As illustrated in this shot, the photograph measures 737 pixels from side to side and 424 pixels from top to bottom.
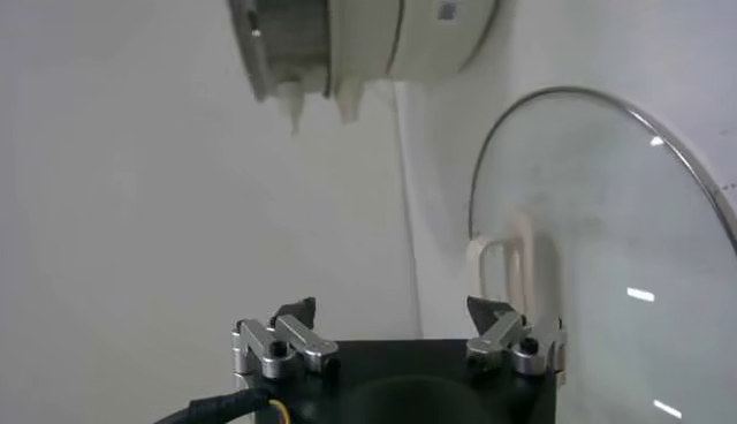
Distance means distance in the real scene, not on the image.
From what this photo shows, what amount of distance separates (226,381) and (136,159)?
1.397 feet

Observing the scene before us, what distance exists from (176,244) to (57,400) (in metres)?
0.34

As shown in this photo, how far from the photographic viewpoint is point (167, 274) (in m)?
0.66

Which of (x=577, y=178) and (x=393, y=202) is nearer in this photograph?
(x=577, y=178)

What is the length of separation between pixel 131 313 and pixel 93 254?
4.76 inches

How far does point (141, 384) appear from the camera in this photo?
0.67 metres

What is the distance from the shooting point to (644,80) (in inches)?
7.71

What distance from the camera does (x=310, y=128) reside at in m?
0.67

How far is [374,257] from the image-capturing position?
711 millimetres

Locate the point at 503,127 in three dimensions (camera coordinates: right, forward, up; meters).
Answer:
(0.119, 0.340, 0.079)

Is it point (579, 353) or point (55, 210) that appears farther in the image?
point (55, 210)

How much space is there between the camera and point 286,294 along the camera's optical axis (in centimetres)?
69.3

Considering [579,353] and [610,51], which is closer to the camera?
[610,51]

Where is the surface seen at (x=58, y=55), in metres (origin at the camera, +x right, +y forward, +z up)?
(-0.505, 0.602, 0.256)

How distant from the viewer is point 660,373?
214 mm

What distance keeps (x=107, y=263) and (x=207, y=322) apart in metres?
0.20

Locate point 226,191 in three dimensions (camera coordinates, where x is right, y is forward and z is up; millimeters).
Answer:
(-255, 659, 41)

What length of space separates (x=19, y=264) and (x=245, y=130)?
0.44 metres

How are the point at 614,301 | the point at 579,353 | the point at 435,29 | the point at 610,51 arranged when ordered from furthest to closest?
the point at 435,29
the point at 579,353
the point at 614,301
the point at 610,51

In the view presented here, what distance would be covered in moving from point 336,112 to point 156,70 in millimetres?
306

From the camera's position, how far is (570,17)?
23.9 centimetres

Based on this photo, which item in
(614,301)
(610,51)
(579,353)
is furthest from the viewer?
(579,353)

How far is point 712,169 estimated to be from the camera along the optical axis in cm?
17.2
